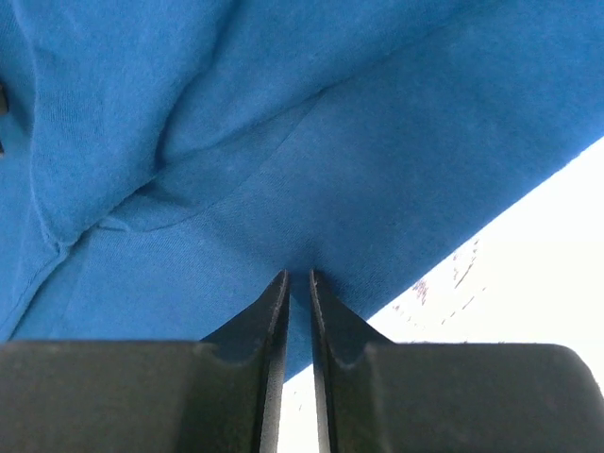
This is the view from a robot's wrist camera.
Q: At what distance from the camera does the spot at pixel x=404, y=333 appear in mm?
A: 152 mm from the camera.
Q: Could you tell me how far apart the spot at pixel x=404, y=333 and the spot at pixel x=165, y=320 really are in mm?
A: I get 103 mm.
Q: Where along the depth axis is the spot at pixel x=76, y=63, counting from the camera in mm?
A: Approximately 130 mm.
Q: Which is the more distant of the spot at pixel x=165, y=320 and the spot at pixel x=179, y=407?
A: The spot at pixel x=165, y=320 is the farther one.
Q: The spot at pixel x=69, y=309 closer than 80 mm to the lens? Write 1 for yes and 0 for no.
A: 0
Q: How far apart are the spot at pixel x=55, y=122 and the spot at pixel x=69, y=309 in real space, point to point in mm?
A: Somewhere around 86 mm.
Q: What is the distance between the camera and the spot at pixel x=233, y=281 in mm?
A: 151 mm from the camera.
